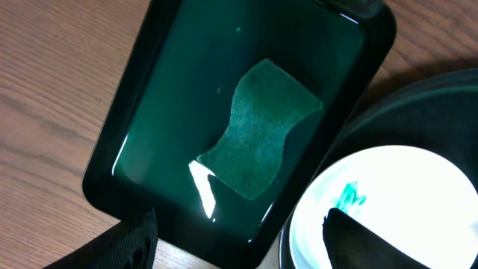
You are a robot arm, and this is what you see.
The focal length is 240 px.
Question: How far past the fingertips, in the pointing direction, is the sponge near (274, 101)? [centimeters] Answer in a sentence.
Answer: Depth-wise, along the approach, the sponge lies in front of the fingers by 15.3 centimetres.

Question: How far past the fingertips, in the pointing direction, is the green tray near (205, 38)? [centimeters] Answer in a sentence.
Answer: Depth-wise, along the approach, the green tray lies in front of the fingers by 18.1 centimetres.

Question: How far past the fingertips, in the pointing direction, is the white plate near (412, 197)? [centimeters] Answer in a sentence.
Answer: Depth-wise, along the approach, the white plate lies in front of the fingers by 12.6 centimetres.

Question: In the image seen by the wrist camera, must the arm shift upward or downward to aim at the green tray? Answer in a sentence.
Answer: In the camera picture, the jaws need to travel toward the green tray by going up.

Question: Must the end effector translate rightward to align with the white plate?
Answer: yes

Question: Give me the side offset to the green tray, measured from the fingertips. [centimeters] Answer in a sentence.
Answer: The lateral shift required before the jaws line up with the green tray is 3.4 centimetres left.

Question: pointing line of jaws within 1.6 centimetres of the sponge
Answer: no

